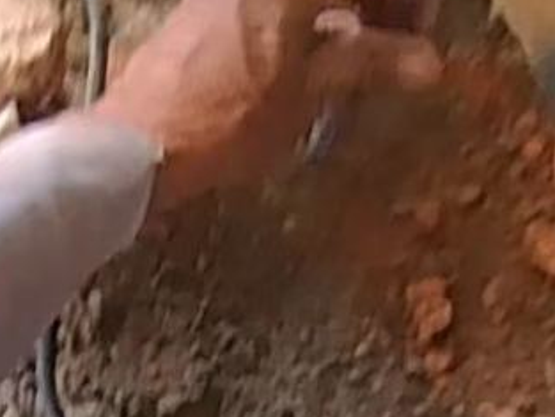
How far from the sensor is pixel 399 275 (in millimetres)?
592

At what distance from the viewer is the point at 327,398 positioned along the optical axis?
1.716 ft

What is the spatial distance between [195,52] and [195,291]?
0.461 feet

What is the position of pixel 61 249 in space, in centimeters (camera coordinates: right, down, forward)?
(-6.5, 1.2, 34.6)

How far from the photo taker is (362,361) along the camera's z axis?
0.547 meters

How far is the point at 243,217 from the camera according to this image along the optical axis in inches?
21.50

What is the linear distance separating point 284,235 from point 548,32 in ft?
0.831

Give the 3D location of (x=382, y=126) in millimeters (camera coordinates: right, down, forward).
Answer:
(49, -39, 594)

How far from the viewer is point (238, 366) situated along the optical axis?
51.2 centimetres

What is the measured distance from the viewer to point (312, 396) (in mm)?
521

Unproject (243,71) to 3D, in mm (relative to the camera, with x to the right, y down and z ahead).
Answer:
(-12, -46, 406)

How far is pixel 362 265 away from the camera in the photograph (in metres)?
0.582

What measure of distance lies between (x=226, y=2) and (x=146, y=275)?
0.470ft

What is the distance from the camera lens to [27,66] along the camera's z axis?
1.587ft

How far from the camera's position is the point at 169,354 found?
1.628ft
